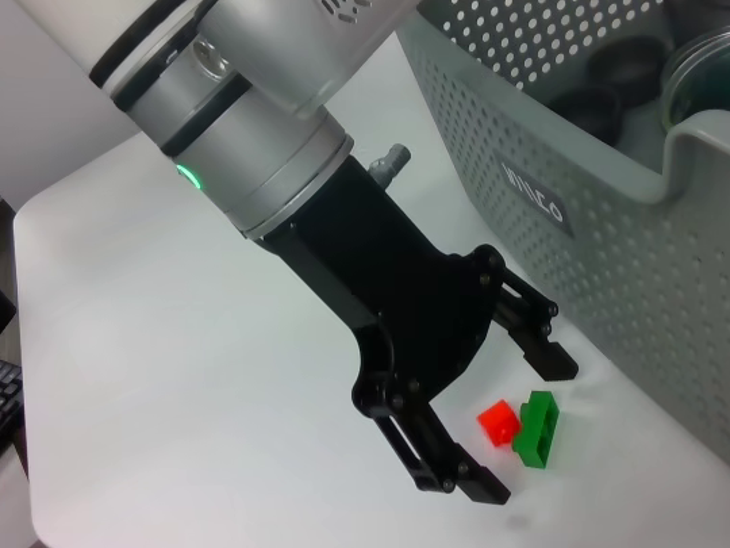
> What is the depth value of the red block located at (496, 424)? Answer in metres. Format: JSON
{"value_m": 0.367}
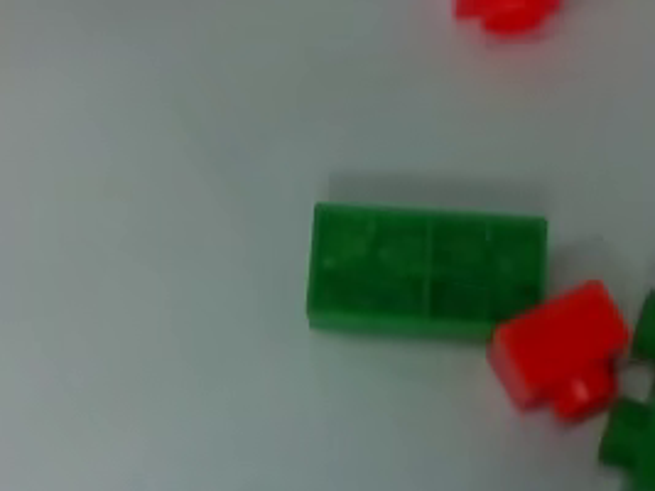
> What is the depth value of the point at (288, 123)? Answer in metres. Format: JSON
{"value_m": 0.219}
